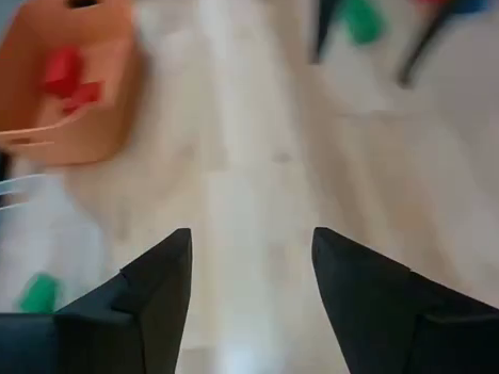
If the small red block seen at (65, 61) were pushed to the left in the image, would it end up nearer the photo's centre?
no
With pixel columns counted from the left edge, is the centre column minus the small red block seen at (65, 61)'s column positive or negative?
positive
